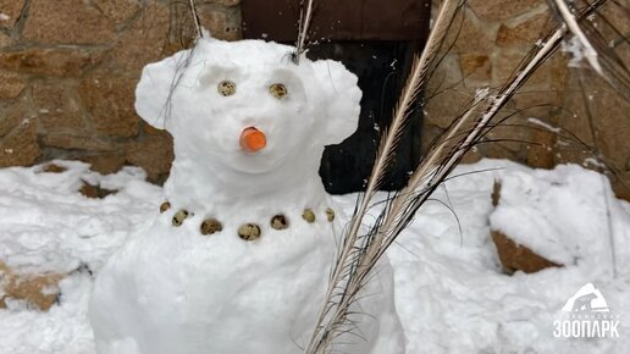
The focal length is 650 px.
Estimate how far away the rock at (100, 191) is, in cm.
230.5
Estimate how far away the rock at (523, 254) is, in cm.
199.6
